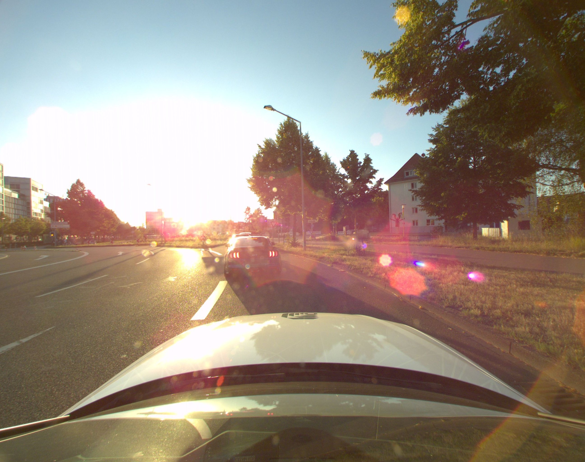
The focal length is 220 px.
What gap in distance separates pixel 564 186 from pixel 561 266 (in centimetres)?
1491

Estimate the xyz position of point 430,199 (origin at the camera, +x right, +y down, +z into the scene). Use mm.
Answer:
(9400, -2101, 15428)

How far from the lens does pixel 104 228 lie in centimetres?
6177

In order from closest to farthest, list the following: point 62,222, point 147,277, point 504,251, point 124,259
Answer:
1. point 147,277
2. point 504,251
3. point 124,259
4. point 62,222

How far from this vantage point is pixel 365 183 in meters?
11.2

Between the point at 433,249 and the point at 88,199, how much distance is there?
67.2 m

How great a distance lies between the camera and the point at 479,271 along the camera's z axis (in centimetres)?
660

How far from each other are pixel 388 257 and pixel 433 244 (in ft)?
21.7

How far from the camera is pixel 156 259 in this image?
12.8 meters

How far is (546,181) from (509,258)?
484 inches

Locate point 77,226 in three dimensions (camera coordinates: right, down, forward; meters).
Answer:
(-49.04, -0.62, 49.05)

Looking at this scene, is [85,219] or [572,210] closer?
[572,210]

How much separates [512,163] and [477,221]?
13.6 ft

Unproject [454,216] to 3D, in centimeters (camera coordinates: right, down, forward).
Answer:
(1086, -89, 1509)

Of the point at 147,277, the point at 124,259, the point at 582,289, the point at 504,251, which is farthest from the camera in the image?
the point at 124,259

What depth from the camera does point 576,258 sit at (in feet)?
26.4

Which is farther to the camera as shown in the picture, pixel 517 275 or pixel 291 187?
pixel 291 187

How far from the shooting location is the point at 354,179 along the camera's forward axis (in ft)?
38.6

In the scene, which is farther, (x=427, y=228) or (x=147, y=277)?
(x=427, y=228)

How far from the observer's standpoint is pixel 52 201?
48.5 metres

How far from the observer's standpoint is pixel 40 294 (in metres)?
5.55

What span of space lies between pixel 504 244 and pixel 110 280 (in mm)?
17913

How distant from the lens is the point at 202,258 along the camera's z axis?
42.4ft
